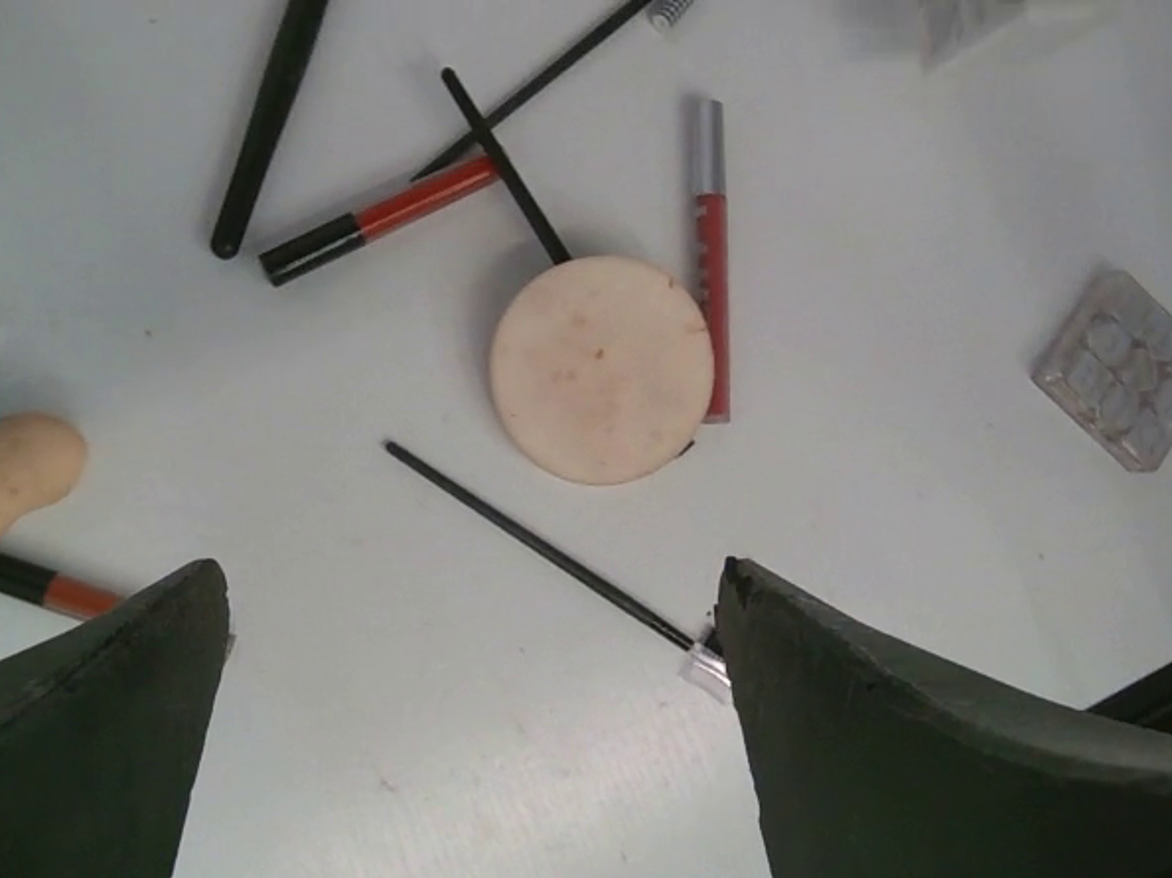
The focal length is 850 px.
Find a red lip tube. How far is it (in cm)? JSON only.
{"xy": [442, 188], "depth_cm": 32.4}
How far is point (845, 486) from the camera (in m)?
0.37
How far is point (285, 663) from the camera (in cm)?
31.8
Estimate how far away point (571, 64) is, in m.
0.34
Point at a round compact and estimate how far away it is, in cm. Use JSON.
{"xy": [600, 369], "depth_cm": 32.4}
